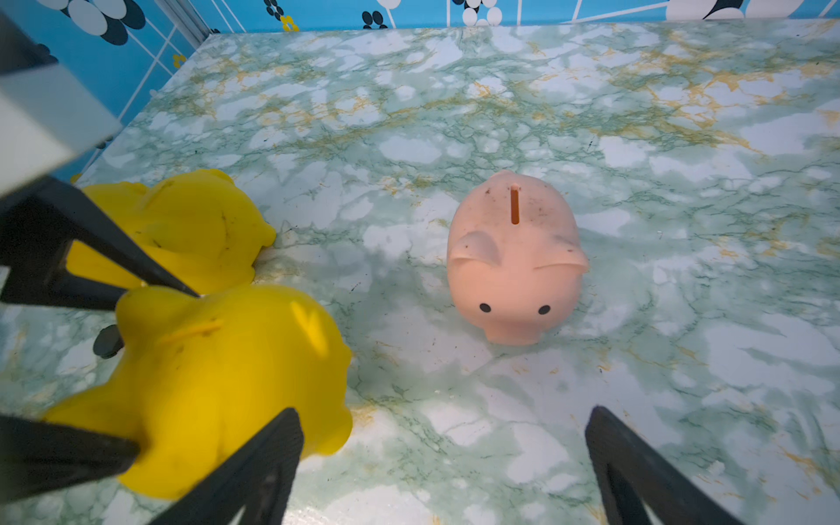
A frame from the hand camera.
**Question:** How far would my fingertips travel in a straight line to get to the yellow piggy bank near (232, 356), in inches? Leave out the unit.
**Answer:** 4.0

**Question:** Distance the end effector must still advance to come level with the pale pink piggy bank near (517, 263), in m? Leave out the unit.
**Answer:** 0.093

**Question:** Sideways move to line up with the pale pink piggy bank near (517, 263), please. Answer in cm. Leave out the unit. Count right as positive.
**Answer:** 4.7

